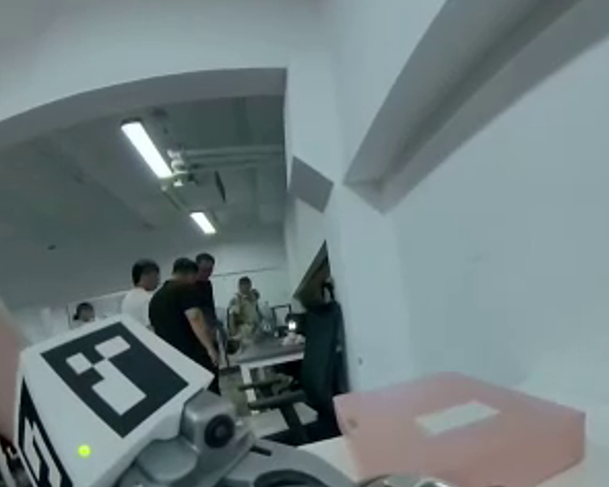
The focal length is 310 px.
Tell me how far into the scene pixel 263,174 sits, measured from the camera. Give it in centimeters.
438.3 cm from the camera.
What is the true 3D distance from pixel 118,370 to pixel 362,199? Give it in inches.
~49.0 in
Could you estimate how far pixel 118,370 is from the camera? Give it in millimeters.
I'd say 133 mm.
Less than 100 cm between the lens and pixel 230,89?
No.
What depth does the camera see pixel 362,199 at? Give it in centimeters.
131.3 cm or so.
